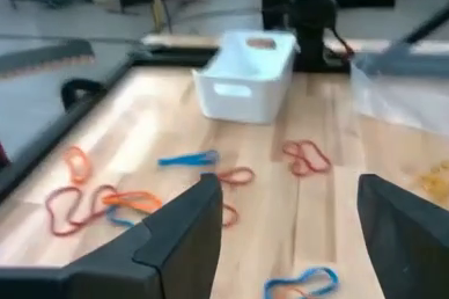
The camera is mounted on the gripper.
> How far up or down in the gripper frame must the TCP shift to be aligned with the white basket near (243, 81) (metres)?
0.074m down.
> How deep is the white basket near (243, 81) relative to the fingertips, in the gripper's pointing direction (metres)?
0.442m forward.
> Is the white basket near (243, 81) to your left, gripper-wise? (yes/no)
yes
